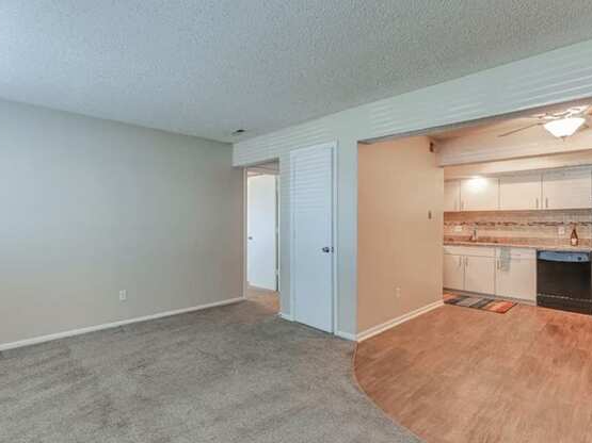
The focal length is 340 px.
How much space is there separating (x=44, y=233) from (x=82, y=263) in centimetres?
50

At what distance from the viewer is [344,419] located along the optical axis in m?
2.23

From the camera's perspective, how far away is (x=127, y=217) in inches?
167

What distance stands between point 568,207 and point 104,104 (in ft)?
20.4

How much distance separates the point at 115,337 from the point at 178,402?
1742 millimetres

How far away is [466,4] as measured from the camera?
1883mm

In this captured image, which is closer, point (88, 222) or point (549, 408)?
point (549, 408)

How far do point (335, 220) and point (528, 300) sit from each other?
3624 mm

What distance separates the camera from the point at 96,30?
2127 mm

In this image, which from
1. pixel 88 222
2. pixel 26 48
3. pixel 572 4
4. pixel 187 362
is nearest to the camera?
pixel 572 4

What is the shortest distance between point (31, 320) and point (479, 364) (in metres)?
4.43

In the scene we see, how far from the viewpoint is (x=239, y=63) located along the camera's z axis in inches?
101

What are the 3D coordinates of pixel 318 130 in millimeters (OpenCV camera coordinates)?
(263, -1066, 4019)

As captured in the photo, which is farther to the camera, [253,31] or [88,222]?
[88,222]

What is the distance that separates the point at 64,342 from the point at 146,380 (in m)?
1.48

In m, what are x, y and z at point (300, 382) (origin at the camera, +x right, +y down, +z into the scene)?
(0.03, 1.28, 2.72)

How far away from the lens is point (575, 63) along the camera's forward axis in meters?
2.29

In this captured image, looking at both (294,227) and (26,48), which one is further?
(294,227)

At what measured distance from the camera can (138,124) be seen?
4230 millimetres

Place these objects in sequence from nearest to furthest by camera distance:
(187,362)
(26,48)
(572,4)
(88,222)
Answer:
1. (572,4)
2. (26,48)
3. (187,362)
4. (88,222)

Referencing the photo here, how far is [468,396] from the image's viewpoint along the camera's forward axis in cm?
255

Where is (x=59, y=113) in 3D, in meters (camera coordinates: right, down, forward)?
(-2.56, -1.17, 3.73)

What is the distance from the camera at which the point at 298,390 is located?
2.61 m
